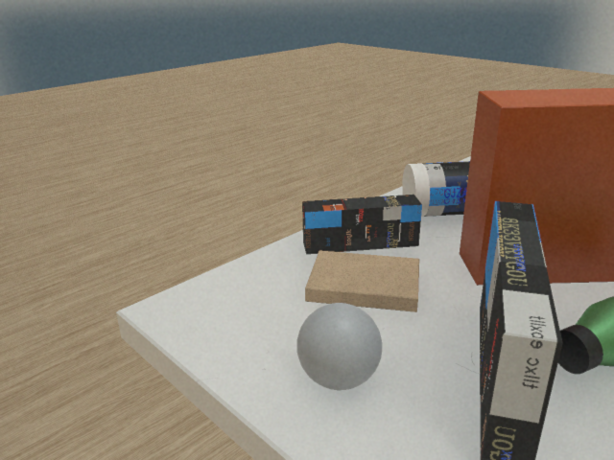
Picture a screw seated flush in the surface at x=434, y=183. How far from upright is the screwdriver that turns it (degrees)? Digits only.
55
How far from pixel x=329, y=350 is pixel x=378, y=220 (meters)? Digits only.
0.216
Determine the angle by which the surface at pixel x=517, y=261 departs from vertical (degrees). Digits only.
90
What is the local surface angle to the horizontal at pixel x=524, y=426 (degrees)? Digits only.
90
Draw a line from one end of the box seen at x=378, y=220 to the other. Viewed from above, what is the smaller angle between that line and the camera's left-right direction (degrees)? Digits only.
7
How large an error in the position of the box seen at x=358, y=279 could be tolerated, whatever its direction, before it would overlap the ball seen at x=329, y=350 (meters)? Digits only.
0.062
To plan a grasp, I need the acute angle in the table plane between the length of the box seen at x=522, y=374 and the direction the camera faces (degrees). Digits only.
16
